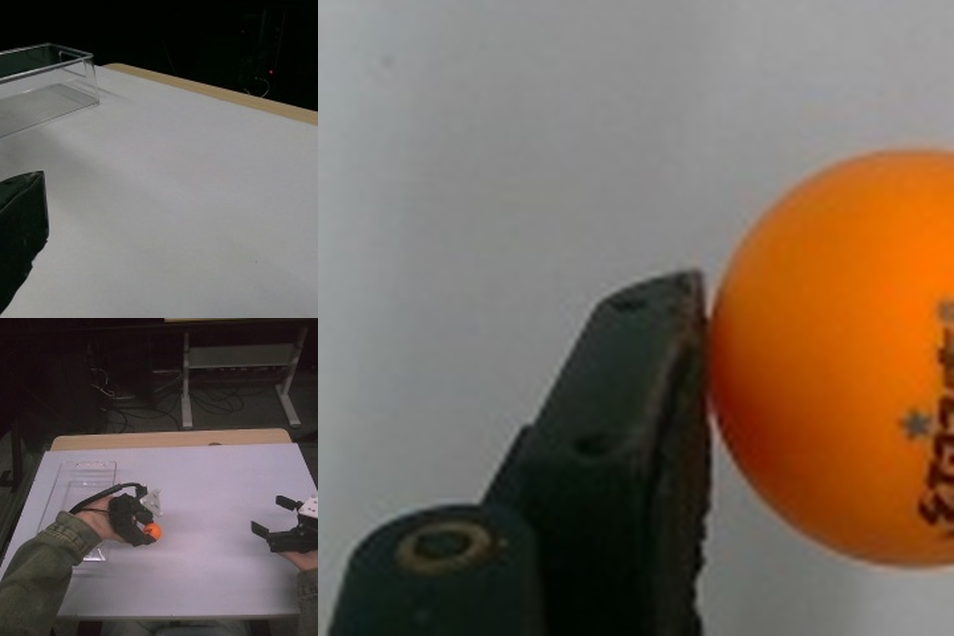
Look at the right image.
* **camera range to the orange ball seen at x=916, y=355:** 8 centimetres.
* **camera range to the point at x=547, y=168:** 21 centimetres.
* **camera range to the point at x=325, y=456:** 22 centimetres.
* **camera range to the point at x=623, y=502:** 7 centimetres.
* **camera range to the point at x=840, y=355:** 8 centimetres.
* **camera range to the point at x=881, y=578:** 19 centimetres.
